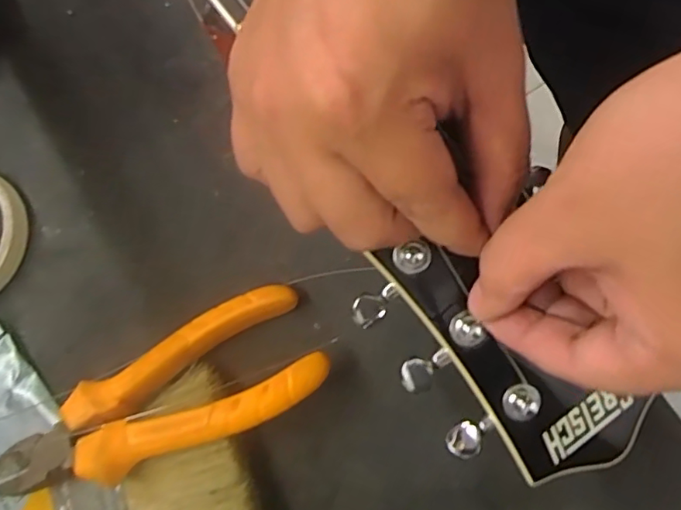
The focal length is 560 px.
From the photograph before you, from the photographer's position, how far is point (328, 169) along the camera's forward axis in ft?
0.53

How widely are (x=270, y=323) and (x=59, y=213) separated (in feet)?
0.45

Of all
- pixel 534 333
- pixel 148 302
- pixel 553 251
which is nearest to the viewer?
pixel 553 251

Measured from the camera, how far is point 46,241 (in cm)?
32.9

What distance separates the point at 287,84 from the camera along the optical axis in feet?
0.49

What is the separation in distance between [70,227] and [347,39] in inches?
9.64

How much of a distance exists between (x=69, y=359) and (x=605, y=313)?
0.26 metres

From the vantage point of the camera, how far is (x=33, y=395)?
11.89 inches

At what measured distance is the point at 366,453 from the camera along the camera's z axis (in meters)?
0.28

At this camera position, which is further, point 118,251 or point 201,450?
point 118,251

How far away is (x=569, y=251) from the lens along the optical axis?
0.15 m

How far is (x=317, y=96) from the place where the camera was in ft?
0.46

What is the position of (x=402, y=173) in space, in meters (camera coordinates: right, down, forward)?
(0.017, -0.022, 0.152)

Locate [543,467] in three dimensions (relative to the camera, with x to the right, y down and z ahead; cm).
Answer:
(7.7, 8.1, 20.6)

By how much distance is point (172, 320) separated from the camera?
0.30 m

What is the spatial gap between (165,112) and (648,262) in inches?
11.22

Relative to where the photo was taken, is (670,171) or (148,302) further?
(148,302)

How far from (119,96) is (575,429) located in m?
0.30

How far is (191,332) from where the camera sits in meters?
0.28

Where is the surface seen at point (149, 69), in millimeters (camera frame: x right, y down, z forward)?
(-112, -111, 343)

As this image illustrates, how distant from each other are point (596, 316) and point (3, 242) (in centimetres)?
29.8

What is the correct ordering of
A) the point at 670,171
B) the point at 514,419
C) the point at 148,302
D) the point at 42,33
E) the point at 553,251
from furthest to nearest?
1. the point at 42,33
2. the point at 148,302
3. the point at 514,419
4. the point at 553,251
5. the point at 670,171

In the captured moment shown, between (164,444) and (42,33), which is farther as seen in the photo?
(42,33)
